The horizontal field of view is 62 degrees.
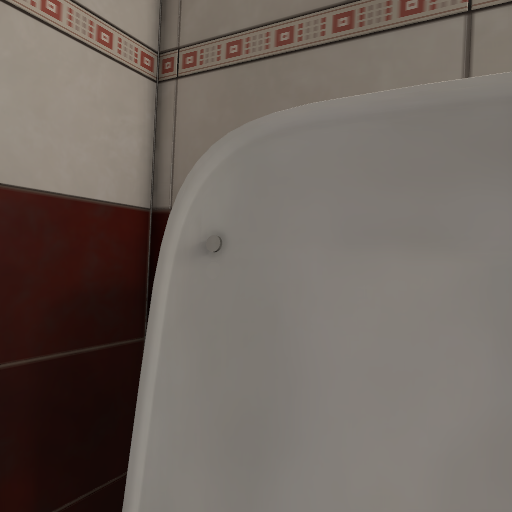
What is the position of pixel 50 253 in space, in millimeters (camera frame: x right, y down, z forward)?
(-251, -3, 522)

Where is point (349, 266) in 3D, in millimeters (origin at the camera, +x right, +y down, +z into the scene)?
(55, 6, 251)

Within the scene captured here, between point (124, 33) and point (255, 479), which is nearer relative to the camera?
point (255, 479)

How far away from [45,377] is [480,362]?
1.615ft

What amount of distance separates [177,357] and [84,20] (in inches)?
18.84

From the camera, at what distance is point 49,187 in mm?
518

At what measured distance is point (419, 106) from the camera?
244mm

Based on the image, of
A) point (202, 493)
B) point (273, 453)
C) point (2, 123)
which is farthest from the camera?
point (2, 123)

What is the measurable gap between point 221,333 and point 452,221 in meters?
0.158

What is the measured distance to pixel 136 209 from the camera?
0.640 meters

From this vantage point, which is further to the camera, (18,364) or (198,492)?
(18,364)

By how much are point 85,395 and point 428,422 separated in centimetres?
48.8

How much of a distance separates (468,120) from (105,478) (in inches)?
25.01

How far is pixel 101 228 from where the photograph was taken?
23.08 inches

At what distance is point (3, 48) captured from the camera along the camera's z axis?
18.32 inches

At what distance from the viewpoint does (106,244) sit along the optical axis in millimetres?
595

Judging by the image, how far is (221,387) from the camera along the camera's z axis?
0.282m

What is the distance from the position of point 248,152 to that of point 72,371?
1.350ft

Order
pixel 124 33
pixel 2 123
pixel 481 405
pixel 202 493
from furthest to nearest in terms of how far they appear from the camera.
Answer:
pixel 124 33, pixel 2 123, pixel 202 493, pixel 481 405

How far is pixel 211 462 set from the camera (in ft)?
0.911

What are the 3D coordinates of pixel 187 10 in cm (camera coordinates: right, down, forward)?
(-10.2, -36.7, 63.9)

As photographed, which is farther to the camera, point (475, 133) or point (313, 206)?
point (313, 206)

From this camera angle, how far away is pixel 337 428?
0.789 feet
